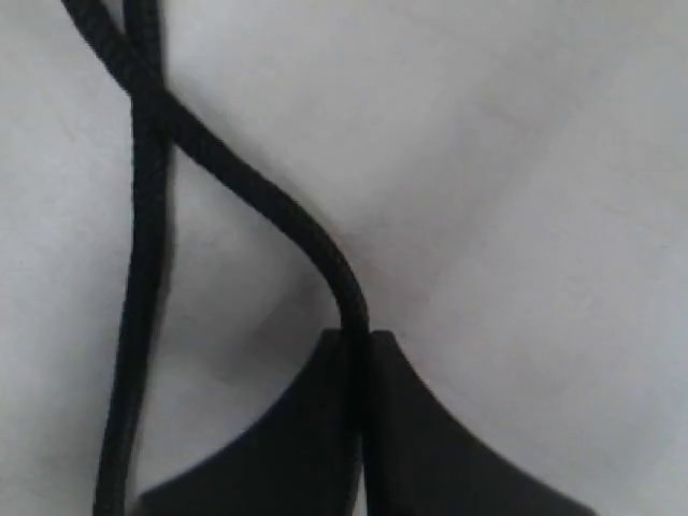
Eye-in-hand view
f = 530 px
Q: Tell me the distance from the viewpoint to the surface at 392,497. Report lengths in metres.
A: About 0.059 m.
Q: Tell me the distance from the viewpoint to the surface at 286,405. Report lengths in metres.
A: About 0.084 m.
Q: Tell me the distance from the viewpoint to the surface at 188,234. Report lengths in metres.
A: About 0.118 m.
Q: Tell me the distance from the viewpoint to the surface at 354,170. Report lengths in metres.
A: About 0.121 m.
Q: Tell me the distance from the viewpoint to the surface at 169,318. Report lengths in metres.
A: About 0.121 m.
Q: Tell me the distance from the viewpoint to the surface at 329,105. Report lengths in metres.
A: About 0.118 m.
